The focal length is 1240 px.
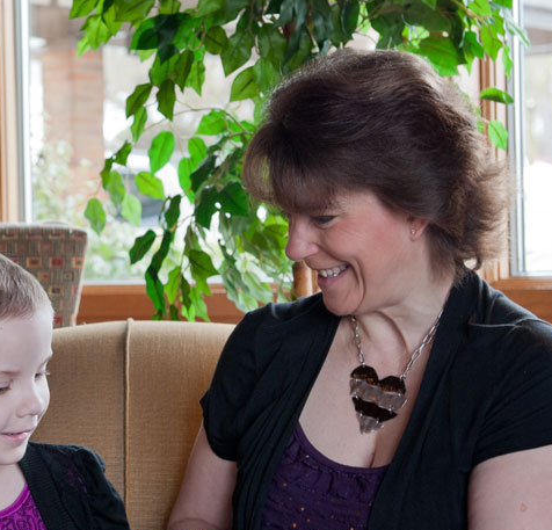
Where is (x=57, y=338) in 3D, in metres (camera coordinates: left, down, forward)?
(0.35, 0.12, 1.97)

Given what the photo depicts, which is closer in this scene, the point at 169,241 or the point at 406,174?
the point at 406,174

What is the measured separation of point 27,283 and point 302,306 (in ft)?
1.31

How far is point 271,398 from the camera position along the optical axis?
5.29 ft

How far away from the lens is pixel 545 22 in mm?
2814

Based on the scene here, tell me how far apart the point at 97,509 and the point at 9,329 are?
283mm

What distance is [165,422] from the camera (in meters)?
1.87

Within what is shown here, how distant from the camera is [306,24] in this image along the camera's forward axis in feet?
6.79

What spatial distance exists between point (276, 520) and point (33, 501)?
1.00 ft

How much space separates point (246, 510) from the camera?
156cm

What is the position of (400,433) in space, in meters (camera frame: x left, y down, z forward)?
(-0.15, 0.21, 1.53)

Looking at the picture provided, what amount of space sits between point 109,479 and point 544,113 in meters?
1.46

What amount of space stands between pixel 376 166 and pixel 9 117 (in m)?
2.38

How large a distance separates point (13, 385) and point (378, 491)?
0.44m

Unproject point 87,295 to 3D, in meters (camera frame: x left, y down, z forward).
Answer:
(0.52, 0.08, 3.41)

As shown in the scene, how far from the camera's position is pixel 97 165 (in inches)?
140

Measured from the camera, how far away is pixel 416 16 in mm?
2095

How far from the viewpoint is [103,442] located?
6.11 feet

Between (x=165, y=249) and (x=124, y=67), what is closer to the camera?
(x=165, y=249)

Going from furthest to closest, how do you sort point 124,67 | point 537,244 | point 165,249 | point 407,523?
point 124,67 → point 537,244 → point 165,249 → point 407,523

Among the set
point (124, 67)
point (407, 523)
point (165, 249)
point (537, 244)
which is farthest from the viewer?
point (124, 67)

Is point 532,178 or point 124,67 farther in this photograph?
point 124,67

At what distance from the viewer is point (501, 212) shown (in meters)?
1.62
